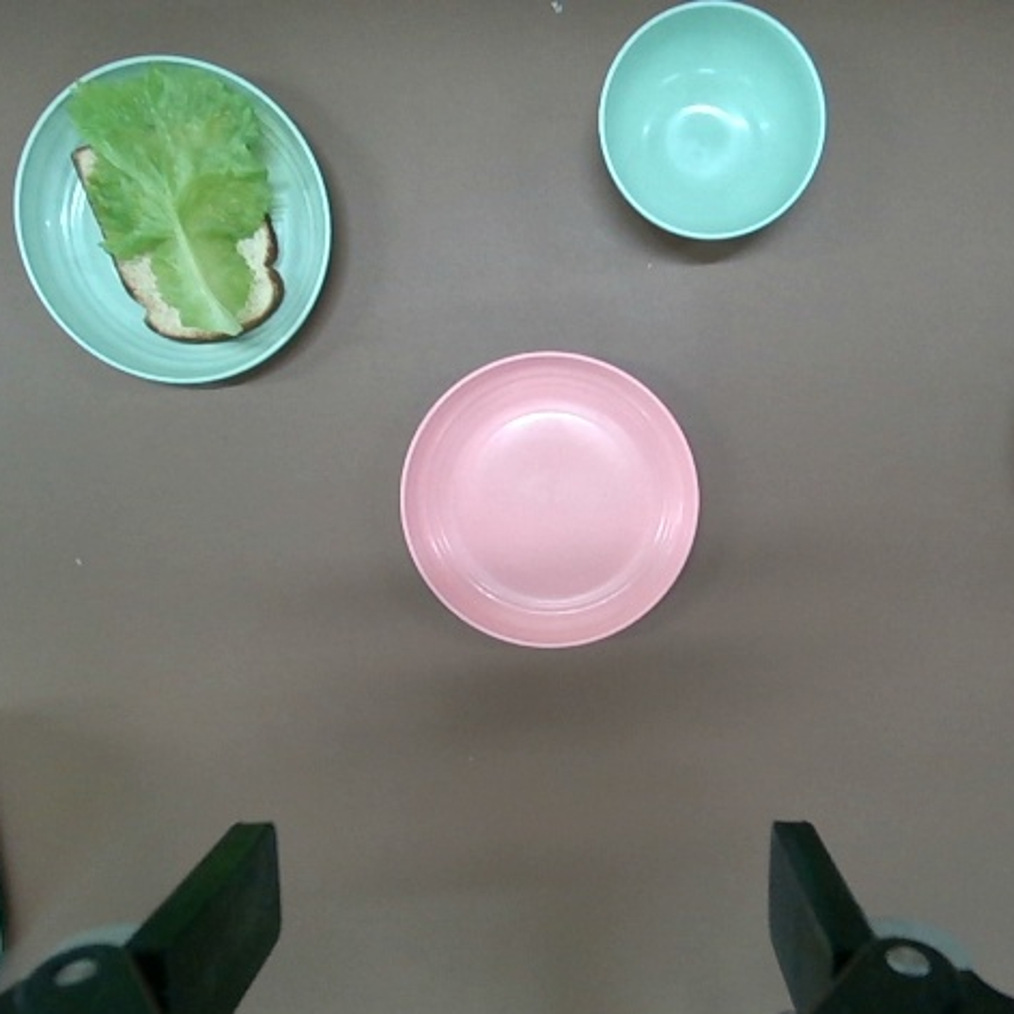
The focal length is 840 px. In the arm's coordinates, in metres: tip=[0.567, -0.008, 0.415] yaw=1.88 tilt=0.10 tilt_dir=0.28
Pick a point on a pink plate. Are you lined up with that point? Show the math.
Pink plate: at (552, 474)
Going straight down, the gripper lands at: (566, 505)
Gap right in the picture ≈ -0.009 m
Gap up in the picture ≈ 0.022 m
Picture right, in the arm's axes = (cos(yaw), sin(yaw)) = (cos(1.88), sin(1.88)) = (-0.304, 0.953)
Picture up, in the arm's axes = (-sin(yaw), cos(yaw)) = (-0.953, -0.304)
Move = gap right × picture right + gap up × picture up = -0.009 × (-0.304, 0.953) + 0.022 × (-0.953, -0.304) = (-0.018, -0.015) m
Target = tip + move = (0.567, -0.008) + (-0.018, -0.015) = (0.549, -0.023) m
Distance to move = √((-0.018)² + (-0.015)²) = 0.023 m
Lined up (within 0.02 m)? 0.023 ≥ 0.02, so no
